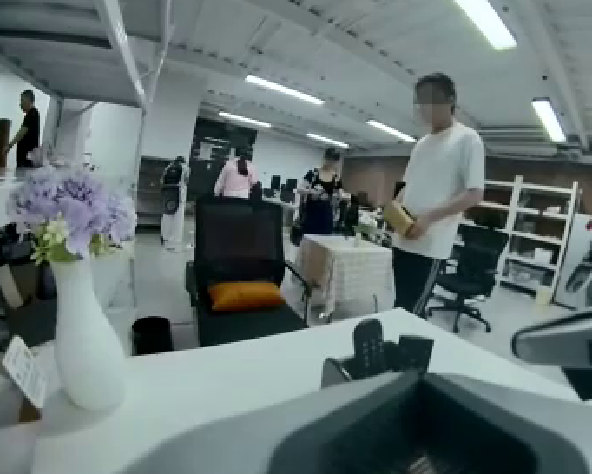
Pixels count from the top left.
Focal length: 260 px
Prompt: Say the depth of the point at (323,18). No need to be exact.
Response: 2.4 m

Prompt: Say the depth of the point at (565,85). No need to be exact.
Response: 1.4 m

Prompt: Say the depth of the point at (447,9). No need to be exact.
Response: 1.6 m

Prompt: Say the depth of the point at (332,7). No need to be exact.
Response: 2.2 m

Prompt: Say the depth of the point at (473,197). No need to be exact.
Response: 1.0 m

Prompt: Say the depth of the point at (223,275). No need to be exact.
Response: 1.5 m

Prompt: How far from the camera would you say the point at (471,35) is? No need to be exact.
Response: 1.8 m

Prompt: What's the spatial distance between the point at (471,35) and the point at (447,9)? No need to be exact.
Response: 0.4 m

